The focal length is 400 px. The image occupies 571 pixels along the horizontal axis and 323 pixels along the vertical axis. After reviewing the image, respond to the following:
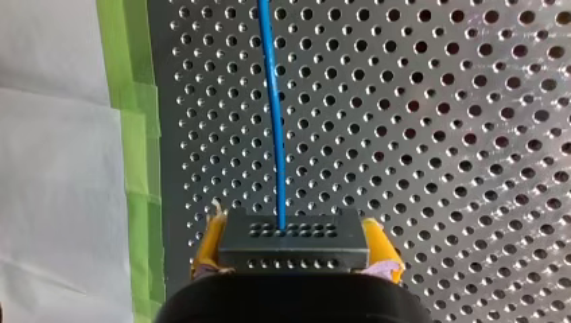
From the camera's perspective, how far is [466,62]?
273 mm

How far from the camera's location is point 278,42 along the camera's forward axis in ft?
1.01

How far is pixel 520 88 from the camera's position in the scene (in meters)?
0.26

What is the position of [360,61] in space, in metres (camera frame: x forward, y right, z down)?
(0.290, 0.052, -0.080)

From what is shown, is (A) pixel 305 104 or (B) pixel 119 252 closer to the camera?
(A) pixel 305 104

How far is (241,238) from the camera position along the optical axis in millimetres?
110

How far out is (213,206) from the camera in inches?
14.71

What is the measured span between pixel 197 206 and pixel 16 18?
245mm

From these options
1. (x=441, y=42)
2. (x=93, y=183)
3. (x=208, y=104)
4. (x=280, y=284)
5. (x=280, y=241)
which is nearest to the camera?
(x=280, y=284)

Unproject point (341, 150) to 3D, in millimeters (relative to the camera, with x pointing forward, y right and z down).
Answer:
(316, 42, -18)

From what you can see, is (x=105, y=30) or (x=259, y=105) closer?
(x=259, y=105)

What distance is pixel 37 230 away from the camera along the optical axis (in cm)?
48.8

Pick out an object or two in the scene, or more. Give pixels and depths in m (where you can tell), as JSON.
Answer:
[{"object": "perforated metal table", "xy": [437, 135], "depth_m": 0.296}, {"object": "white sheet", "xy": [54, 167], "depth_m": 0.433}, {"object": "thin blue cable", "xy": [274, 121]}]

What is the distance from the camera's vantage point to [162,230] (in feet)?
1.32

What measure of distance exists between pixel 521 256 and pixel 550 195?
51mm

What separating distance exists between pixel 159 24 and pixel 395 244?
0.26 metres

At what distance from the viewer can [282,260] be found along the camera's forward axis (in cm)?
10.6

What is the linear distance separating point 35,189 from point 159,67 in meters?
0.24
